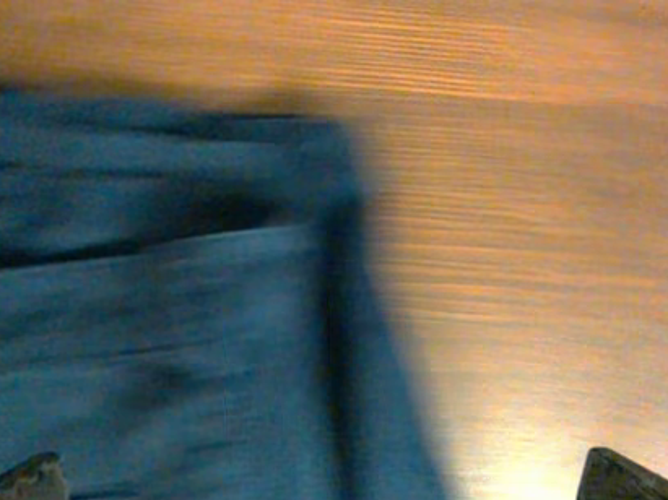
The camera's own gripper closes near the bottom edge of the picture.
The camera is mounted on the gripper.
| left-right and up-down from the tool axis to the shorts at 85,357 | left 10.2 centimetres; down 5.1 centimetres |
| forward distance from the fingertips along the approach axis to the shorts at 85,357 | 11.7 centimetres |
